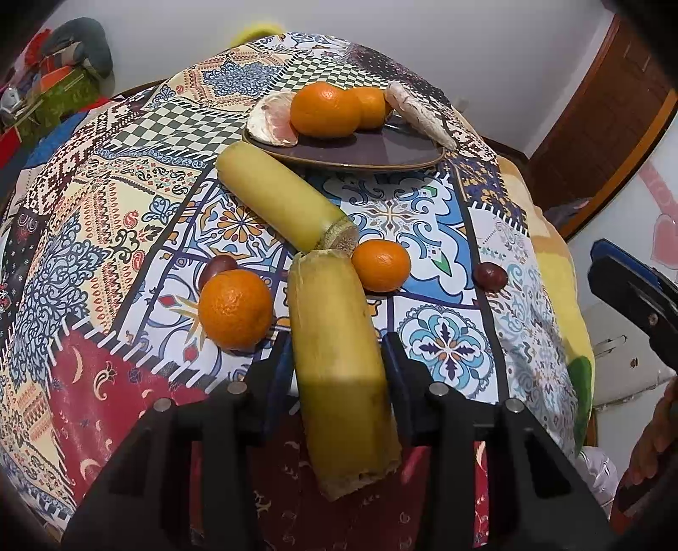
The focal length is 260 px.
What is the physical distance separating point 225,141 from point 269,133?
44 mm

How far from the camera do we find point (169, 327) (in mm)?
112

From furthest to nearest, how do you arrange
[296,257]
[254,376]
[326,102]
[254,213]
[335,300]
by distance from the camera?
[326,102] → [254,213] → [296,257] → [335,300] → [254,376]

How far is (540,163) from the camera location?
4.963ft

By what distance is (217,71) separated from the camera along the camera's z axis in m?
0.293

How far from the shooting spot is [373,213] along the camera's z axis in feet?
0.597

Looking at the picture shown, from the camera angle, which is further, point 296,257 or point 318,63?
point 318,63

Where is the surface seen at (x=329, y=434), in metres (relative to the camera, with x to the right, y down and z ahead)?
(-0.004, 0.058, 0.081)

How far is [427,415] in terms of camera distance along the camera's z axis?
2.64 inches

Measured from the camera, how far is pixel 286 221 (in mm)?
140

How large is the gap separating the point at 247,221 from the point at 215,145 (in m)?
0.104

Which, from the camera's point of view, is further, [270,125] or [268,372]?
[270,125]

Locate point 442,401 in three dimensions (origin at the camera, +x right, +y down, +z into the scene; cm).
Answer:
(3.1, 3.9, 6.8)

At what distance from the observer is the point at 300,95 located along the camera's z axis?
7.53 inches

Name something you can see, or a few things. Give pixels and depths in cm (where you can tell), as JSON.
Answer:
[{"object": "plate", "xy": [381, 156], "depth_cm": 22.0}, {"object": "dark red fruit", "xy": [218, 266]}]

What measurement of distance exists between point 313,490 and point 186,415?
6.4 centimetres

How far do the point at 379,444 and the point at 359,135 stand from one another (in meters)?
0.262

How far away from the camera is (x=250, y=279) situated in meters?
0.111
